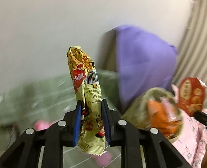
### distance from camera to the point at (66,2) (cm)? Round it.
18 cm

### distance from camera to the yellow snack wrapper at (86,92) (cm)? Round it.
11 cm

### distance from camera to the point at (108,61) (cm)? Round it.
41 cm

### distance from camera to the point at (85,63) (cm)? Round it.
13 cm

### distance from camera to the point at (42,69) (cm)? Round it.
25 cm

### distance from camera to the point at (151,29) (cm)? Round it.
50 cm

### What's the camera depth reading for the point at (77,124) (cm)? Round it.
8 cm

